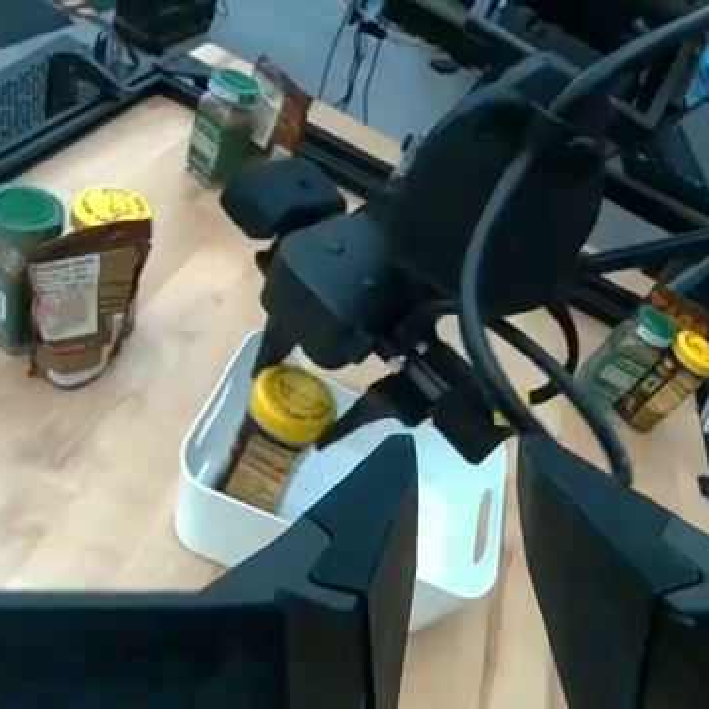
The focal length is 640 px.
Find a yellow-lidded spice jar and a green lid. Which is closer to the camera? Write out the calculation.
Yellow-lidded spice jar: pixel (690, 363), depth ≈ 60.5 cm
Green lid: pixel (20, 209), depth ≈ 37.5 cm
Comparison: 37.5 < 60.5
Closer: green lid
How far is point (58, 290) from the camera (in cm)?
37.6
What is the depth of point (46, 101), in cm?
65.4
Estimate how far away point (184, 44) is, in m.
2.544
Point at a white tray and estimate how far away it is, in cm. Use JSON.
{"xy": [227, 530], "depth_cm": 35.8}
